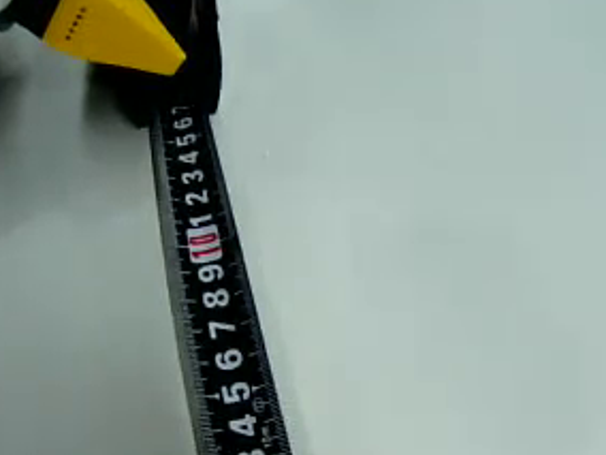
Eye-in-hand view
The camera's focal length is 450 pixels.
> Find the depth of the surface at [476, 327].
About 15.2 centimetres from the camera.
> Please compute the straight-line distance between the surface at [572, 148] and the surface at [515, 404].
It's about 14.5 centimetres.
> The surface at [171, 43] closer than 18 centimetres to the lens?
Yes
